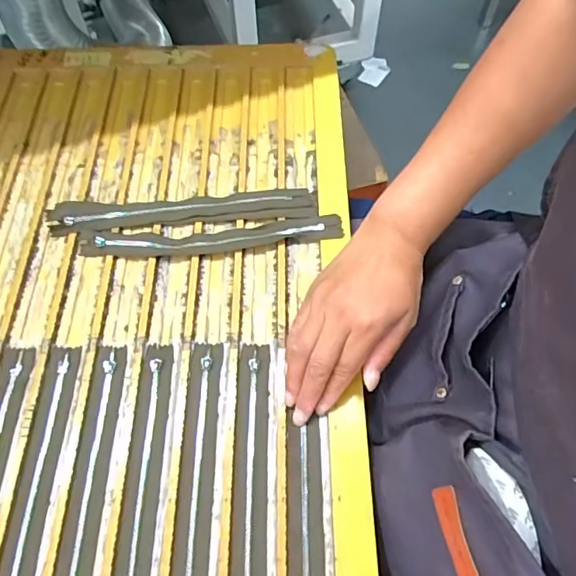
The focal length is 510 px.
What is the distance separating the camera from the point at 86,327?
17.93 inches

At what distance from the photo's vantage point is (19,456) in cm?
39.9

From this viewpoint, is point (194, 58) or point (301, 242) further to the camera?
point (194, 58)

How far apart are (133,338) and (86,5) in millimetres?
1290

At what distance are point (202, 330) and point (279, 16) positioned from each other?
1.55 meters

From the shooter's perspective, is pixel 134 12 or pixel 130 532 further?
pixel 134 12

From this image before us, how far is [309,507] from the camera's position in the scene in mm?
382

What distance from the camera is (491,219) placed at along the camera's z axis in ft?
1.56

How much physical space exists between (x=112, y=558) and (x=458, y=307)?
31.4cm

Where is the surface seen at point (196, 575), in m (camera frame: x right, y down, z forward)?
(-0.064, 0.201, 0.355)

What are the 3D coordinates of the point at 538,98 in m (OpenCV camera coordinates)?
(0.180, -0.136, 0.364)

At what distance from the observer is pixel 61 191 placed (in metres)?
0.53

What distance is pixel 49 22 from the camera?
89.8cm

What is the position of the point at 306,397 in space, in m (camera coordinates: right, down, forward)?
(0.014, 0.086, 0.397)

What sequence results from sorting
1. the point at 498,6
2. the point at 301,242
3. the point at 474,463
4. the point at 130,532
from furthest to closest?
the point at 498,6, the point at 301,242, the point at 130,532, the point at 474,463

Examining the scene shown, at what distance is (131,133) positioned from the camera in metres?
0.57

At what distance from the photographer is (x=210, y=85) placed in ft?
2.04

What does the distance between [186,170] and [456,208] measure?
11.39 inches

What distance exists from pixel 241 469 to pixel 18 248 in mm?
310

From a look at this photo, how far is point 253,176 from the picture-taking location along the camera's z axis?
0.54m

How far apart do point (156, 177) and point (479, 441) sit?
40.3 cm

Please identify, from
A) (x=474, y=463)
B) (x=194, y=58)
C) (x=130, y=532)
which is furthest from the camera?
(x=194, y=58)

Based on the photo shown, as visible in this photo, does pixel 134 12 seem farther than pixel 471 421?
Yes
